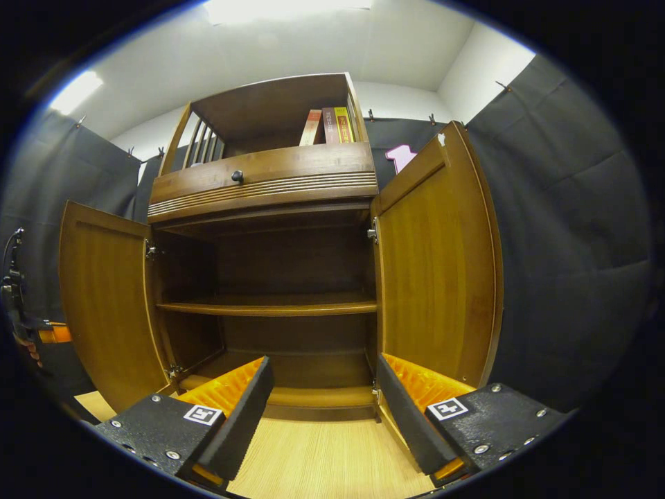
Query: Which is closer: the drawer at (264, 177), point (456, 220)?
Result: point (456, 220)
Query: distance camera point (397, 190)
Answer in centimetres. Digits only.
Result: 29.0
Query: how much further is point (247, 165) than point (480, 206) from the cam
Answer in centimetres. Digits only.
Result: 29.7
